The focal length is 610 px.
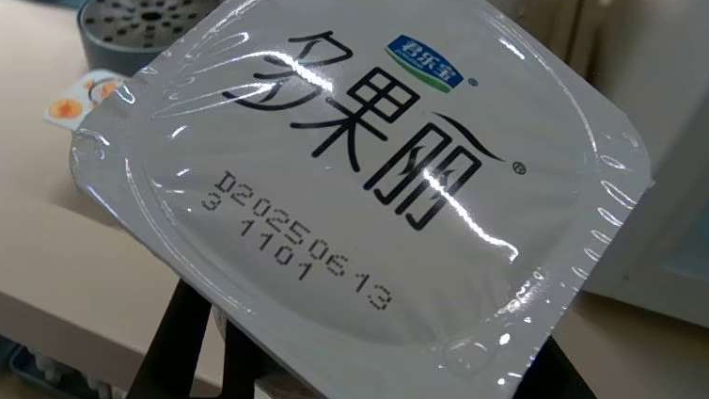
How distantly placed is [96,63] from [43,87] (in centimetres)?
5.5

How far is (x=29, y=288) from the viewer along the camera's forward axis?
358 mm

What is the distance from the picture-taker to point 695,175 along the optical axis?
1.041ft

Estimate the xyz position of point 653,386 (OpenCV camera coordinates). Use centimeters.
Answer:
(17.1, 10.9, 36.7)

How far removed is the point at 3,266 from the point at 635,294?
39.1 cm

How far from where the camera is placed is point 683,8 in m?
0.348

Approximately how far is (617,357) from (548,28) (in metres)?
0.346

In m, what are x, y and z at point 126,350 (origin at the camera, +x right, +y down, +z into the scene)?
(-0.135, 0.089, 0.345)

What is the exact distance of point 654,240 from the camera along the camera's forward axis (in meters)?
0.353

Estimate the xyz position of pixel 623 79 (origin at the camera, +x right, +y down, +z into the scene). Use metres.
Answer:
(0.171, -0.076, 0.421)

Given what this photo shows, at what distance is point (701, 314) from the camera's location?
382mm

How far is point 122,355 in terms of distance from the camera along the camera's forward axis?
1.144 feet

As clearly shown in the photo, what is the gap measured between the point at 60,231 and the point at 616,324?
1.187 feet

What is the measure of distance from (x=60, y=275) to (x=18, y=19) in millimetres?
327

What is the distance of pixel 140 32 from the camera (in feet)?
1.602

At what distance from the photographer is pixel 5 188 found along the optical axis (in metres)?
0.413

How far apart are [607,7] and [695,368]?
35.3 cm

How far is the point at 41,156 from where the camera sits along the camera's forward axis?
440 mm
